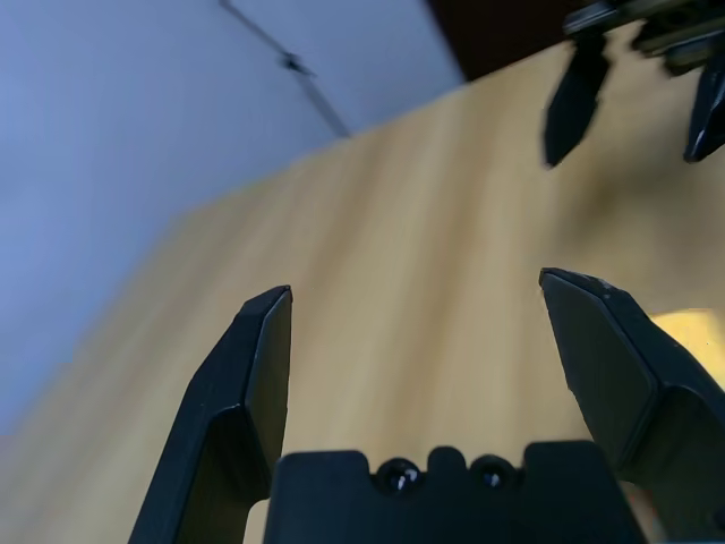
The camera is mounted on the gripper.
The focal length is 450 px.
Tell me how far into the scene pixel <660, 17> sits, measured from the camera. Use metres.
Approx. 0.219m

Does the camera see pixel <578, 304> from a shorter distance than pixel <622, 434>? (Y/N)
N

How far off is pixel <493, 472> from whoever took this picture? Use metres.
Approx. 0.062m

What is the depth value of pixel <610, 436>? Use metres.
Approx. 0.086m

